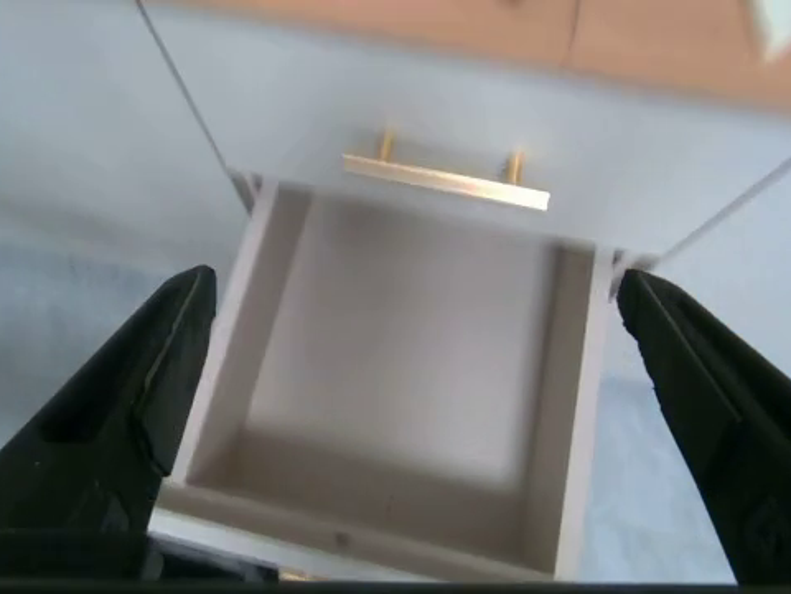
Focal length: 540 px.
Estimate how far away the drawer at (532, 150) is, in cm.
34.0
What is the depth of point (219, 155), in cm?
42.4
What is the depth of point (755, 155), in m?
0.30
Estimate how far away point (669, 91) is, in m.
0.25
